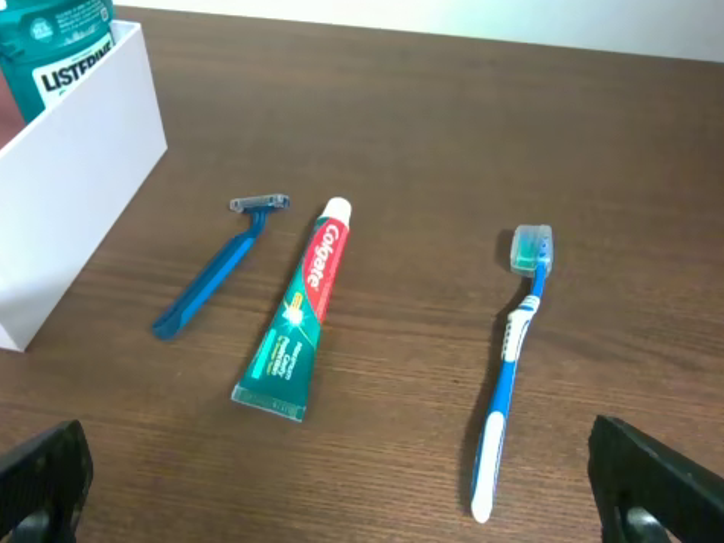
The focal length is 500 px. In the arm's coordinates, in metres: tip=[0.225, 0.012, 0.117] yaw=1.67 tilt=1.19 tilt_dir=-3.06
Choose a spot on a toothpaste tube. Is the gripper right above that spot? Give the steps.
Toothpaste tube: at (273, 388)
Spot straight below the gripper: below the image
Error right in the image ≈ -0.021 m
Error up in the image ≈ 0.081 m
Image right, in the arm's axes = (cos(yaw), sin(yaw)) = (cos(1.67), sin(1.67)) = (-0.099, 0.995)
Image up, in the arm's axes = (-sin(yaw), cos(yaw)) = (-0.995, -0.099)
Move = error right · image right + error up · image up = -0.021 · (-0.099, 0.995) + 0.081 · (-0.995, -0.099) = (-0.079, -0.029) m
Target = tip + move = (0.225, 0.012) + (-0.079, -0.029) = (0.146, -0.017) m
Distance to move = √((-0.079)² + (-0.029)²) = 0.084 m
Lined up (within 0.02 m)? 0.084 ≥ 0.02, so no
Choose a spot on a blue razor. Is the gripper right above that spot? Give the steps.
Blue razor: at (256, 206)
Spot straight below the gripper: below the image
Error right in the image ≈ -0.043 m
Error up in the image ≈ 0.219 m
Image right, in the arm's axes = (cos(yaw), sin(yaw)) = (cos(1.67), sin(1.67)) = (-0.099, 0.995)
Image up, in the arm's axes = (-sin(yaw), cos(yaw)) = (-0.995, -0.099)
Move = error right · image right + error up · image up = -0.043 · (-0.099, 0.995) + 0.219 · (-0.995, -0.099) = (-0.214, -0.064) m
Target = tip + move = (0.225, 0.012) + (-0.214, -0.064) = (0.011, -0.052) m
Distance to move = √((-0.214)² + (-0.064)²) = 0.223 m
Lined up (within 0.02 m)? 0.223 ≥ 0.02, so no
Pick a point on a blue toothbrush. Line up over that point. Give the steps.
Blue toothbrush: at (534, 237)
Spot straight below the gripper: below the image
Error right in the image ≈ 0.134 m
Error up in the image ≈ 0.188 m
Image right, in the arm's axes = (cos(yaw), sin(yaw)) = (cos(1.67), sin(1.67)) = (-0.099, 0.995)
Image up, in the arm's axes = (-sin(yaw), cos(yaw)) = (-0.995, -0.099)
Move = error right · image right + error up · image up = 0.134 · (-0.099, 0.995) + 0.188 · (-0.995, -0.099) = (-0.200, 0.115) m
Target = tip + move = (0.225, 0.012) + (-0.200, 0.115) = (0.025, 0.127) m
Distance to move = √((-0.200)² + 0.115²) = 0.231 m
Already lined up (within 0.02 m)? 0.231 ≥ 0.02, so no
